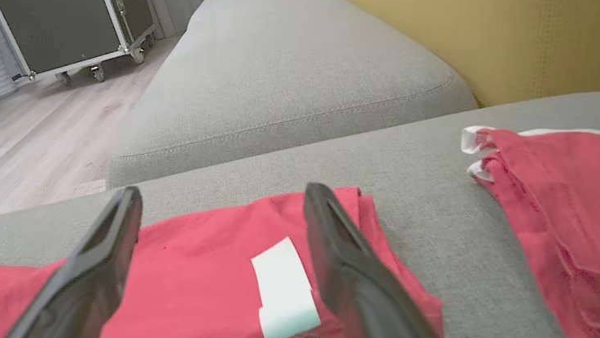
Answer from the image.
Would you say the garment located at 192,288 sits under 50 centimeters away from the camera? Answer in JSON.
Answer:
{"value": true}
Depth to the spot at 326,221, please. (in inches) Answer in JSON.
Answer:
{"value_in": 3.7}
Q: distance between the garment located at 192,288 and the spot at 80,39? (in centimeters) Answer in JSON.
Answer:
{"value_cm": 260.9}
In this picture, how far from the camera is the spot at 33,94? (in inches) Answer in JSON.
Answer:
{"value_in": 102.7}
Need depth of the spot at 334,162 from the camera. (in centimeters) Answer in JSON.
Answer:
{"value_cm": 36.1}
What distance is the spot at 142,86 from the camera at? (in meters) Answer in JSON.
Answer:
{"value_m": 2.136}
